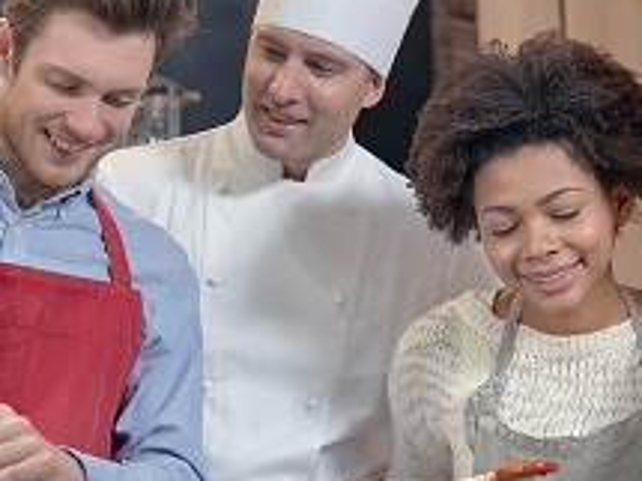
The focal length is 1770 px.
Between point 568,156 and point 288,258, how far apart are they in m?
0.50

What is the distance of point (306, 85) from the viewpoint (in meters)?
2.31

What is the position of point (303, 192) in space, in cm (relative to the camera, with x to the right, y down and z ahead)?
(-2, -6, 237)

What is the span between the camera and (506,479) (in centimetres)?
169

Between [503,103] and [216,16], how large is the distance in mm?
2326

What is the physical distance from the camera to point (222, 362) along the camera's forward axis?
231 cm

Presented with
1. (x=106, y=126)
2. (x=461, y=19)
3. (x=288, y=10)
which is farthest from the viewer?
(x=461, y=19)

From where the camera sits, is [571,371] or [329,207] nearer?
[571,371]

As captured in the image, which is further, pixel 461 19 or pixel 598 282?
pixel 461 19

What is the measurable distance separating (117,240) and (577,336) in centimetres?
53

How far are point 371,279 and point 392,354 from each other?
104 millimetres

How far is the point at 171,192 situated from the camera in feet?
7.89

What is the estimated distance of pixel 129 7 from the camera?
1.92m

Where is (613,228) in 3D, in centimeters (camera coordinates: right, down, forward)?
(33, -1, 201)

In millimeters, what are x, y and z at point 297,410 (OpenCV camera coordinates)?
(-31, 219, 2285)

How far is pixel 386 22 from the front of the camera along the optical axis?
7.86 ft

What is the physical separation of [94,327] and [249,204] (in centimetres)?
52

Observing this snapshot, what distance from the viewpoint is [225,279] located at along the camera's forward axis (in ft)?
7.66

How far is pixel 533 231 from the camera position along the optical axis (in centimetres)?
193

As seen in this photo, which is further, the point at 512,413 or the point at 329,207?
the point at 329,207

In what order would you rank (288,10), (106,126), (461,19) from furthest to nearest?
(461,19)
(288,10)
(106,126)

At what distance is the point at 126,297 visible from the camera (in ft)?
6.34

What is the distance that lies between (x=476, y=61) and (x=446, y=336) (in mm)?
325
